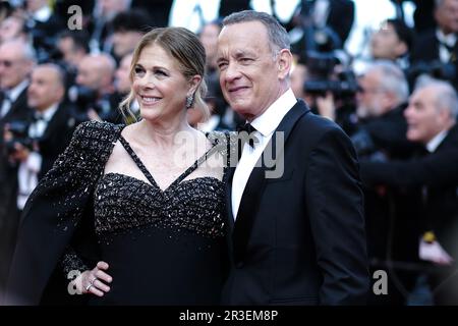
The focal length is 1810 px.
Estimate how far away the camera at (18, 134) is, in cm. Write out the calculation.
Edges: (11, 121), (11, 152)
Real size ≈ 22.7 cm
Apparent size = 152 − 121 = 31 px
Distance = focal length × real size / apparent size = 1810 × 22.7 / 31 = 1325.4 cm
